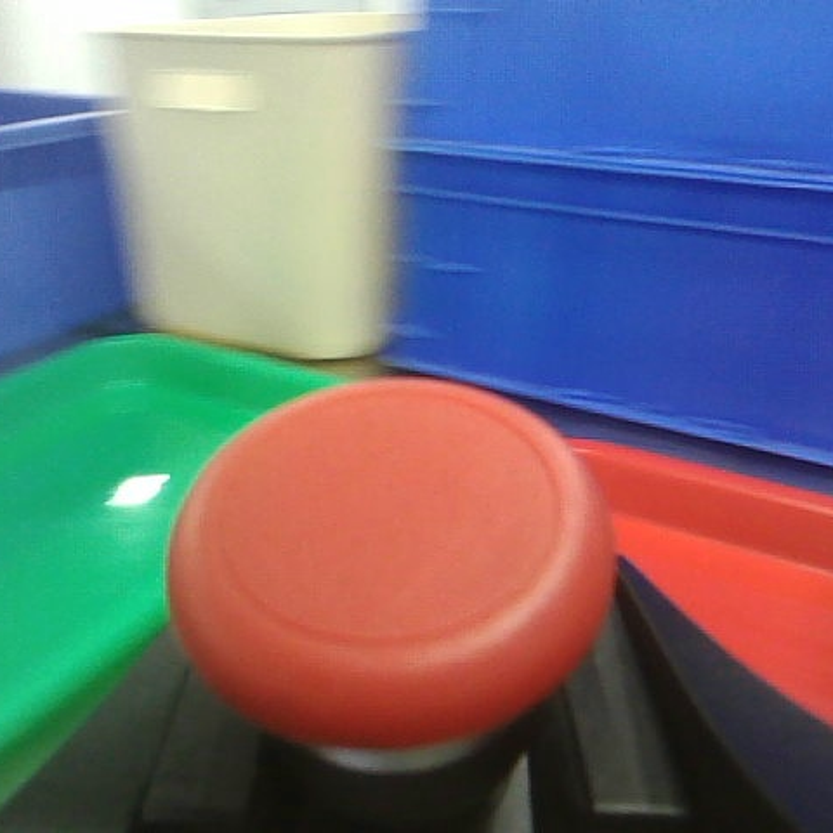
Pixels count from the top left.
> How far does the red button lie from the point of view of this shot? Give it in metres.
0.073 m
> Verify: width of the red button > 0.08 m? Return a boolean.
False
